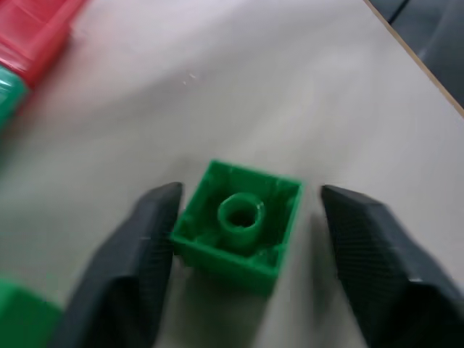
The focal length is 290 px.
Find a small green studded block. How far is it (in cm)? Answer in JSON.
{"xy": [233, 231], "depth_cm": 8.3}
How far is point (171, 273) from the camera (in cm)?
9.0
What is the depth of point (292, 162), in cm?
11.7
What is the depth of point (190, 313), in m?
0.084
